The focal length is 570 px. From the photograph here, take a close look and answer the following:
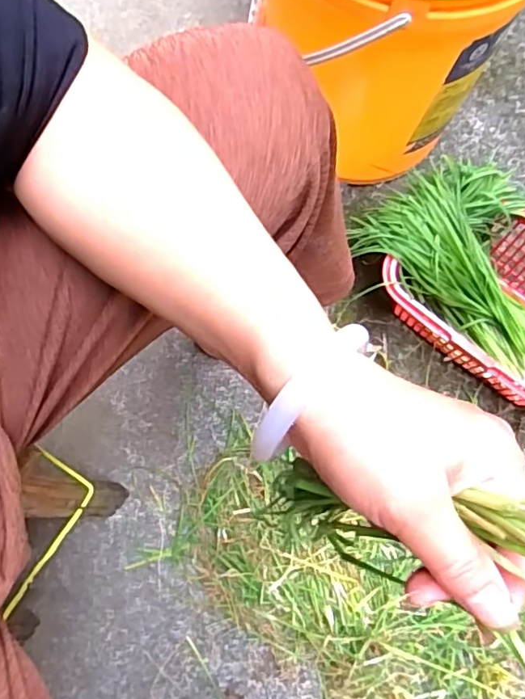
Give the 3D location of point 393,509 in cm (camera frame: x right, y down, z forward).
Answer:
(4.6, 5.7, 20.1)

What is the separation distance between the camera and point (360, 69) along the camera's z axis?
566mm

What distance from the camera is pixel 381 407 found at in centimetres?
21.5

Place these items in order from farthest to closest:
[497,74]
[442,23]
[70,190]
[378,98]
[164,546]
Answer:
[497,74]
[164,546]
[378,98]
[442,23]
[70,190]

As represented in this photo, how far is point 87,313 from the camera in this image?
35.1cm

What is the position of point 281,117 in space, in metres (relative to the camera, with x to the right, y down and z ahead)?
(0.010, -0.124, 0.299)

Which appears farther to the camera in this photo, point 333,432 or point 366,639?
point 366,639

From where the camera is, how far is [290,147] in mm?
304

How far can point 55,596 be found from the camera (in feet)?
2.220

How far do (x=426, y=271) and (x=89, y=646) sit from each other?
1.922 ft

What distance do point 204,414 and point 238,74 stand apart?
1.603 feet

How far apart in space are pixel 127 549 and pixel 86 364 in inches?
15.02

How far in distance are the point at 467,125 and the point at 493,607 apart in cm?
79.0

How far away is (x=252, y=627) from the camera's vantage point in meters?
0.641

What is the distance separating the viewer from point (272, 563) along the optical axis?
63.5 cm

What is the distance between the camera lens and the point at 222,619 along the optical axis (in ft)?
2.150

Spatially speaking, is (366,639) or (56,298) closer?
(56,298)

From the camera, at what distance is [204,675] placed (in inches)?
25.40

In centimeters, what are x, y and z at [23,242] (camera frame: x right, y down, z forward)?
(-13.6, -6.1, 32.1)

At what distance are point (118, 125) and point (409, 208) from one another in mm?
481

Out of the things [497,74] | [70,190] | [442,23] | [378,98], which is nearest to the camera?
[70,190]

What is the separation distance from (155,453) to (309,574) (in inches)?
9.22

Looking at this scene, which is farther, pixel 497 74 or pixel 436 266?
pixel 497 74
